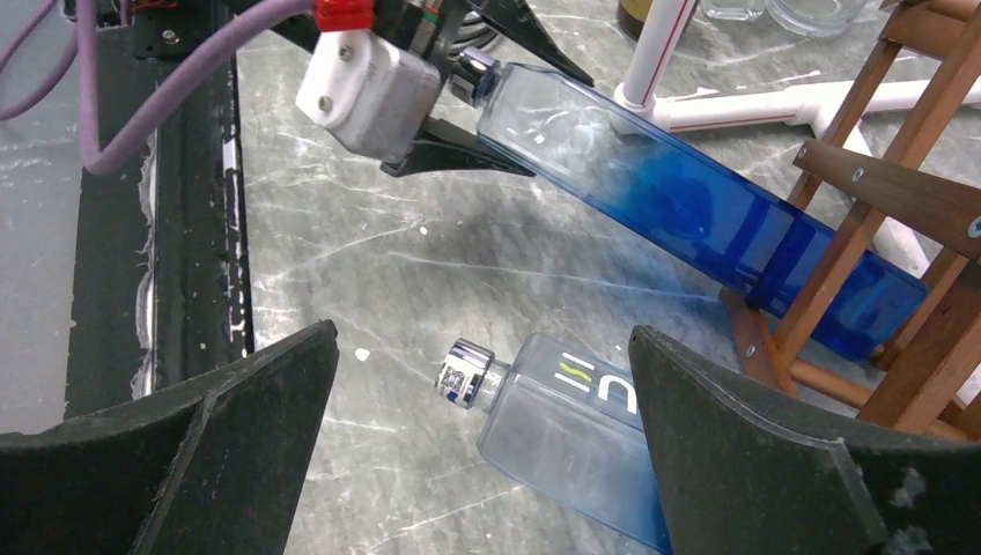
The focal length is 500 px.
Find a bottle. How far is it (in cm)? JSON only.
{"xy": [563, 439], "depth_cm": 24.3}
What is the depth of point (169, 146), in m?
0.416
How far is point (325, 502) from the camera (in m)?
0.313
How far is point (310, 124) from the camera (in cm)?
43.4
